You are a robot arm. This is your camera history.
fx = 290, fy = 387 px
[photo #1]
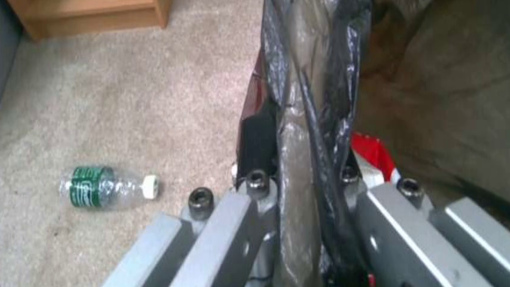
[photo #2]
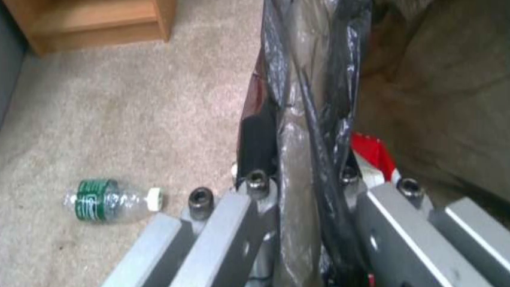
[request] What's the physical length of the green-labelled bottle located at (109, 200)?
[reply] 22 centimeters
